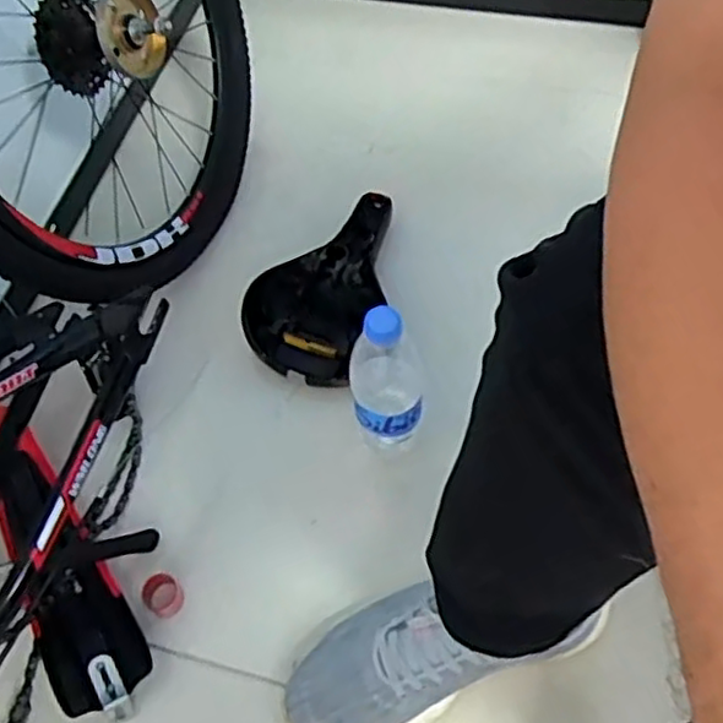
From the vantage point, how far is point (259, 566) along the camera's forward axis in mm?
745

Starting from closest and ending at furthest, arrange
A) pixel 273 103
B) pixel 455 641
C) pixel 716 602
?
1. pixel 716 602
2. pixel 455 641
3. pixel 273 103

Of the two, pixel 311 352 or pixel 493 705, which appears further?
pixel 311 352

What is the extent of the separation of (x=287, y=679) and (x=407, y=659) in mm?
126

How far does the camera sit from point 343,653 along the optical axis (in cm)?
66.4

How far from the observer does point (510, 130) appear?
1.095 metres

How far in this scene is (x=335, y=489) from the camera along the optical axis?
0.777m

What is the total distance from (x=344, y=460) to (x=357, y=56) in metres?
0.610

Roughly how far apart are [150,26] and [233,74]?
0.797ft

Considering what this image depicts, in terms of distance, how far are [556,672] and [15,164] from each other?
631mm

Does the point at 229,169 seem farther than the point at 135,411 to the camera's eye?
Yes

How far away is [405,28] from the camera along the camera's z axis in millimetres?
1090

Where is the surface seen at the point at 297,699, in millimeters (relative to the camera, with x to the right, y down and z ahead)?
(-53, 270, 651)

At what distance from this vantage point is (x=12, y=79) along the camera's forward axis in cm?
64.6

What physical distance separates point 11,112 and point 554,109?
0.738 m

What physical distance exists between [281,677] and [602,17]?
0.918 metres

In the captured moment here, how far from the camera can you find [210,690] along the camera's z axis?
2.263ft

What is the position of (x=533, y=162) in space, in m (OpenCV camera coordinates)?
(0.241, -0.283, 1.090)

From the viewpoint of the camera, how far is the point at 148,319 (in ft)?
2.191

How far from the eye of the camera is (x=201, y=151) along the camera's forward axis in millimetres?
922

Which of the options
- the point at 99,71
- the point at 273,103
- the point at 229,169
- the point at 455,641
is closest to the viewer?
the point at 455,641

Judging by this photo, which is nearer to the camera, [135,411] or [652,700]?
[652,700]

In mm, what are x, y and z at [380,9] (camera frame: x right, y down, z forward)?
(27, -509, 1085)
